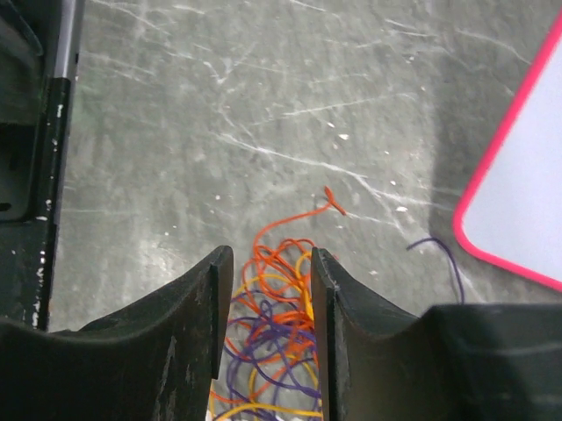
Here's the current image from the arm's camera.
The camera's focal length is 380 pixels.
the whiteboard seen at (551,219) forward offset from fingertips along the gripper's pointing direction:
0.055 m.
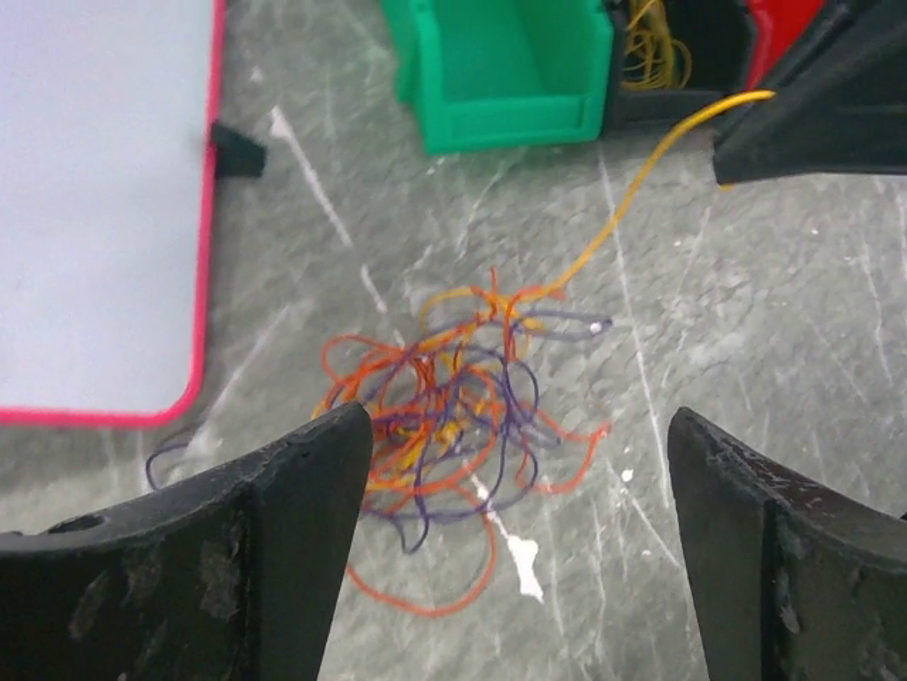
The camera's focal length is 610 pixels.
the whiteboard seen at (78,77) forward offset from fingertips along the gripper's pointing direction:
0.180 m.
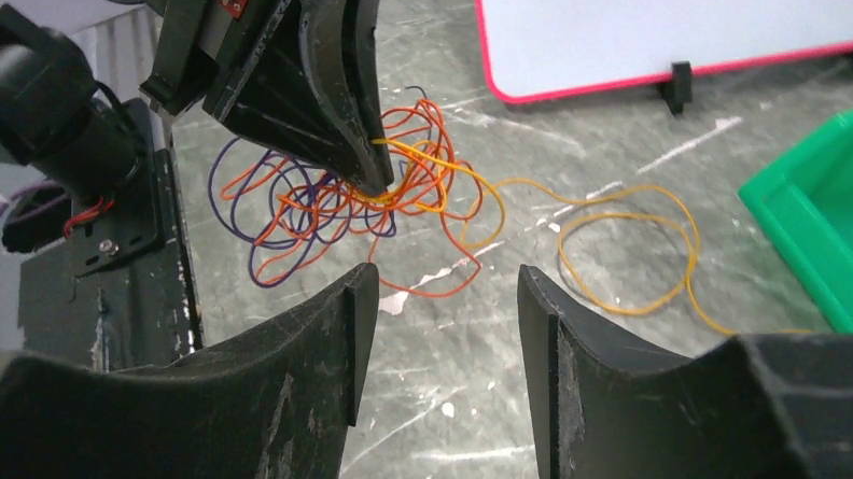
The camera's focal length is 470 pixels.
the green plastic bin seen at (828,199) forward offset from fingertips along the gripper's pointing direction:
0.130 m.
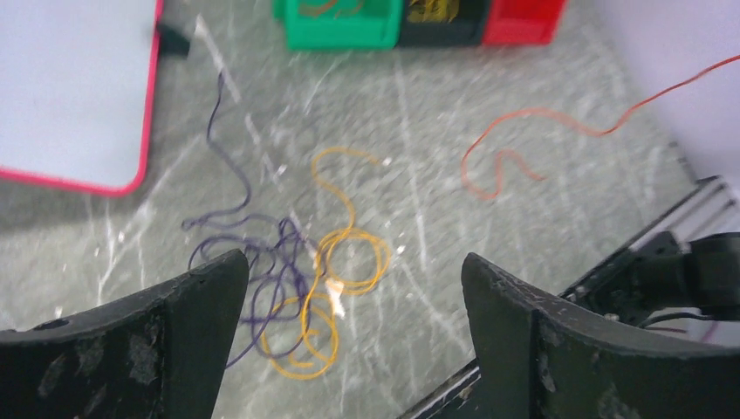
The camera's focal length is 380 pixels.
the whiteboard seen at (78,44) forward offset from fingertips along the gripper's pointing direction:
0.185 m.
